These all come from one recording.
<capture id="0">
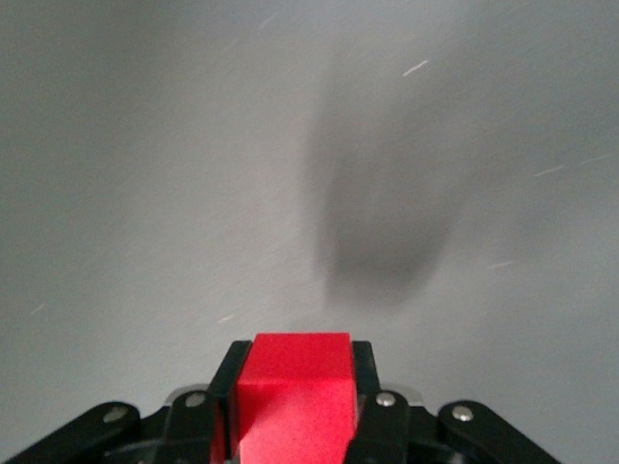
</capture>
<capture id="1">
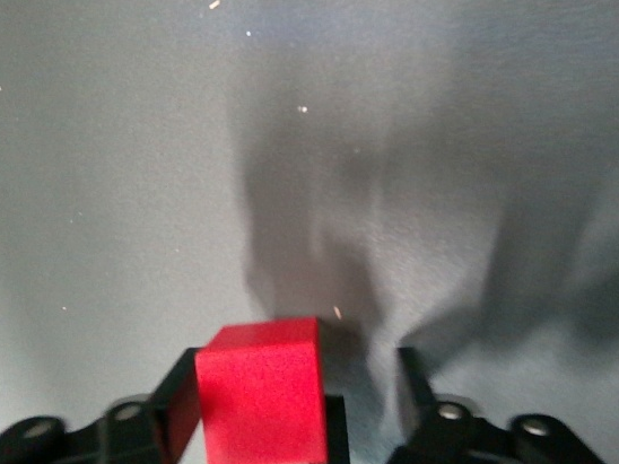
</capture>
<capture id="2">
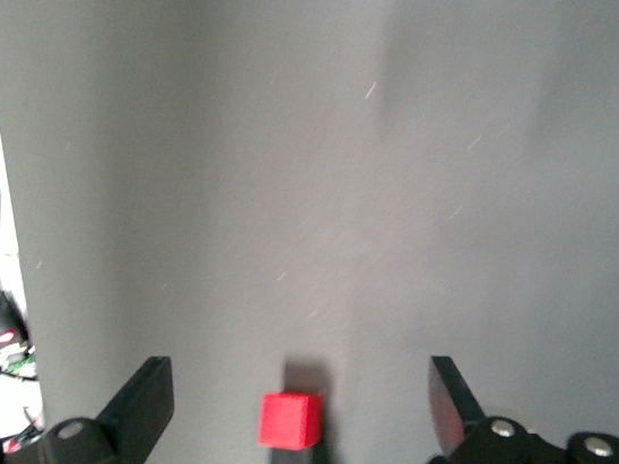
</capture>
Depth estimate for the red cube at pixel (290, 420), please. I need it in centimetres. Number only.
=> 33.3
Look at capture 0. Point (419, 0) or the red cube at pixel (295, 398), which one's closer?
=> red cube at pixel (295, 398)
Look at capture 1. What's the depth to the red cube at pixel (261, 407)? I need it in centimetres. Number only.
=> 12.5
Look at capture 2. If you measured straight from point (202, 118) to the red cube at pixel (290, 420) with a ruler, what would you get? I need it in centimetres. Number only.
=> 23.3
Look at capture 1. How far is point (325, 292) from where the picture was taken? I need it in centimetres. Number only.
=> 14.9
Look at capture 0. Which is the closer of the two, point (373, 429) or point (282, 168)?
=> point (373, 429)
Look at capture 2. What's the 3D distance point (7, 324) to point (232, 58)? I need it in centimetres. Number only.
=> 35.0
